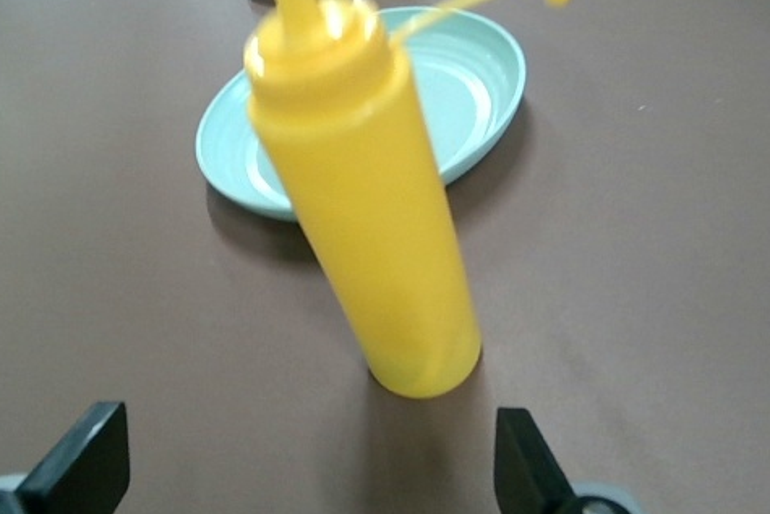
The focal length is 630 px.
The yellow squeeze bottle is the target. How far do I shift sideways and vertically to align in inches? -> 0.2 inches right; 3.1 inches up
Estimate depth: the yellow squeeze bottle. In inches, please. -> roughly 6.1 inches
